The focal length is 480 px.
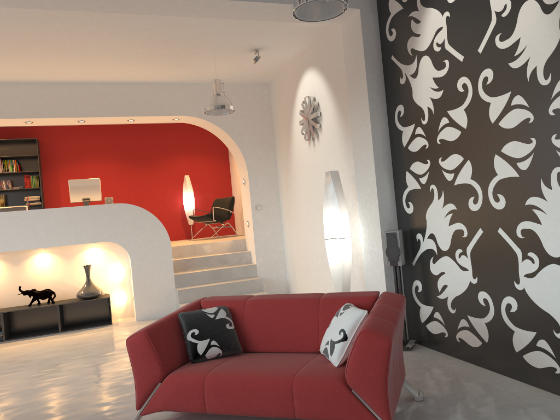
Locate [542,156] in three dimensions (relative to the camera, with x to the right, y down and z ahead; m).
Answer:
(1.72, -0.35, 3.18)

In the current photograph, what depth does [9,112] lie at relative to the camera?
6614 millimetres

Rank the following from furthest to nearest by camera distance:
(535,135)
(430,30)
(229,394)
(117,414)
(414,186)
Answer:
(414,186) > (430,30) > (117,414) > (535,135) > (229,394)

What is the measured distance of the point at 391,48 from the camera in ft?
15.3

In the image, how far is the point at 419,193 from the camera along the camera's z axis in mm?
4438

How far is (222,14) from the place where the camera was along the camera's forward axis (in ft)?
15.1

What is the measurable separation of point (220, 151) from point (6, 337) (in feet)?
18.4

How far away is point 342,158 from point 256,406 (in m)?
3.48

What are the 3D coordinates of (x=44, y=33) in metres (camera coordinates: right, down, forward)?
(-2.48, -1.87, 5.12)

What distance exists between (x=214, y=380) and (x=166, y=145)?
25.9 feet

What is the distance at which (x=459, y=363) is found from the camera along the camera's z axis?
158 inches

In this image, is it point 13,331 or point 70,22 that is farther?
point 13,331

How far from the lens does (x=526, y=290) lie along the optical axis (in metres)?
3.40

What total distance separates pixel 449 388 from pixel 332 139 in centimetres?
333

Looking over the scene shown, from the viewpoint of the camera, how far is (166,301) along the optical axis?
723cm

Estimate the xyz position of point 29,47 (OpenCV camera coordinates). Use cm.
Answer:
(-283, -183, 547)

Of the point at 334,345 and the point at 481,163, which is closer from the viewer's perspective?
the point at 334,345

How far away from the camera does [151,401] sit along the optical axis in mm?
3219

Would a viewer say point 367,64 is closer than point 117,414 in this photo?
No

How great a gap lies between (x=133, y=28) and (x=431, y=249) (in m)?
3.84

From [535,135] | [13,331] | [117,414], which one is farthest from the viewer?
[13,331]

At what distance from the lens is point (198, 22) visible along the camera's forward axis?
5.21 metres

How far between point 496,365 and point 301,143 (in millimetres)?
4050
